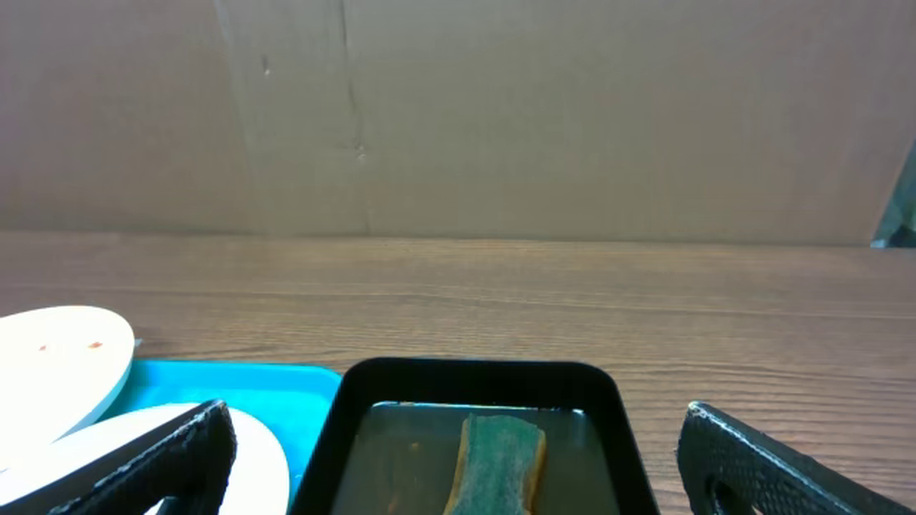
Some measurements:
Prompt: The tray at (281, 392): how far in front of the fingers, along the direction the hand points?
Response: Approximately 218 mm

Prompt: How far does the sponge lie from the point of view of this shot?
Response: Approximately 285 mm

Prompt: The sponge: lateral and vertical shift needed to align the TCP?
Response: Right by 30 mm, down by 152 mm

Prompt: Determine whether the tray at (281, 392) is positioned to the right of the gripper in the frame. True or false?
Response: False

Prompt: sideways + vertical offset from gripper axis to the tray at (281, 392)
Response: Left by 139 mm, down by 182 mm

